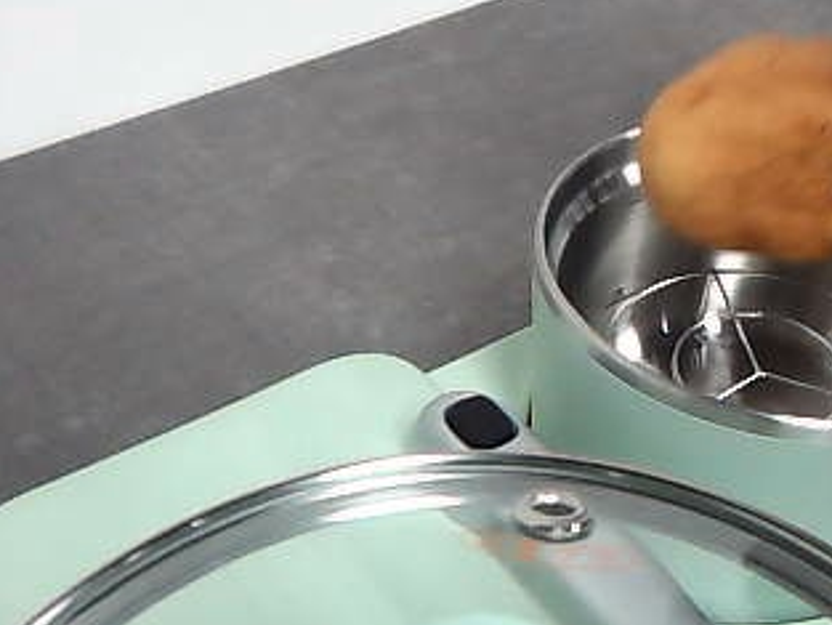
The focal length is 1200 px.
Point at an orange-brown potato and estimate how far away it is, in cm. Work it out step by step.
Location: (753, 144)
Edges: (809, 38), (809, 259)
Span in the image = 259 - 38 = 221 px
Physical span ≈ 5.9 cm
Depth = focal length * physical span / span in the image = 1200 * 5.9 / 221 = 32.0 cm
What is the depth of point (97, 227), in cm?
60.6
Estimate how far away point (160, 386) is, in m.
0.53
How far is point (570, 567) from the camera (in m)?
0.33
